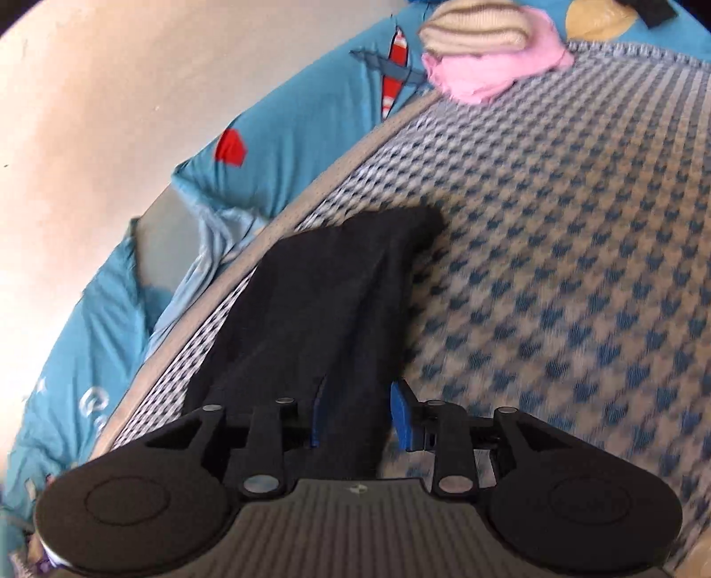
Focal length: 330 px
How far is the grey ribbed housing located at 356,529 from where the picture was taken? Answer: Maybe 4.5 centimetres.
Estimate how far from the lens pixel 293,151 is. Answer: 45.6 centimetres from the camera.
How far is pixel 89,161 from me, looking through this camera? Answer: I'd estimate 38.7 centimetres.
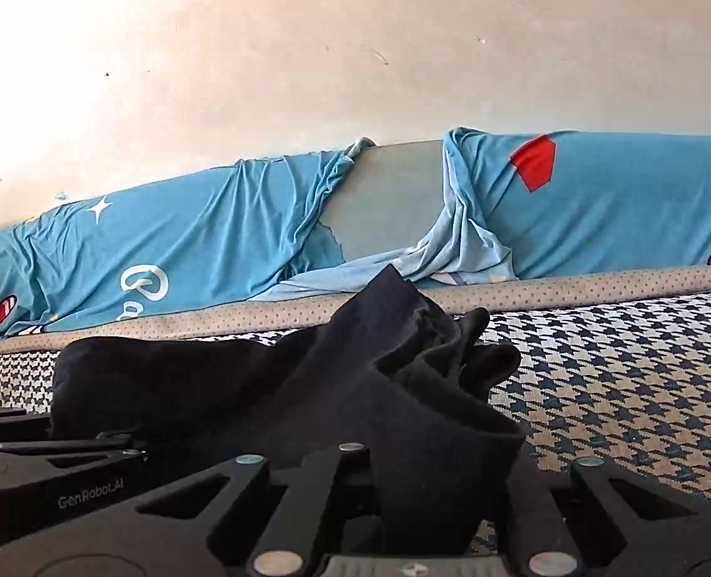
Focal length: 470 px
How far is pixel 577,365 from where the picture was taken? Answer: Maybe 34.7 centimetres.
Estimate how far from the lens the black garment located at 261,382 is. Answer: 21.4 centimetres from the camera.
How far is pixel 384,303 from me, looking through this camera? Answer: I'd estimate 22.4 centimetres.
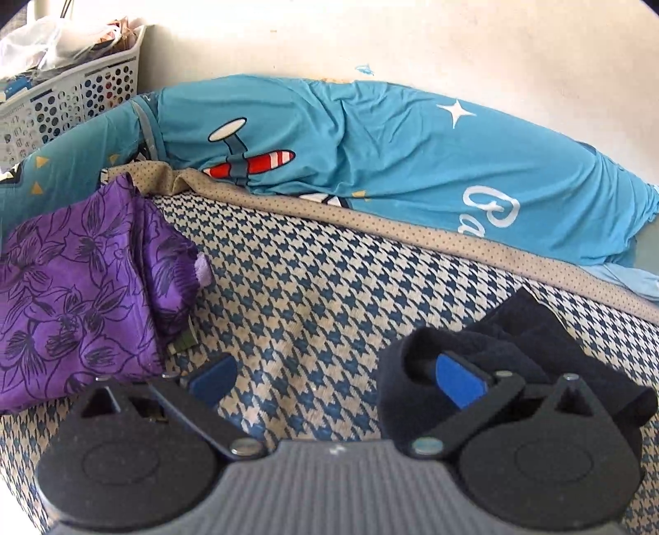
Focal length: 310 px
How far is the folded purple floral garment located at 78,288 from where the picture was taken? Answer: Maybe 22.6 centimetres.
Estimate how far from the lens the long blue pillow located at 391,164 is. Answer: 37.2 centimetres from the camera.
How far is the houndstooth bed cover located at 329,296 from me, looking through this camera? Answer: I'd estimate 31.7 centimetres.
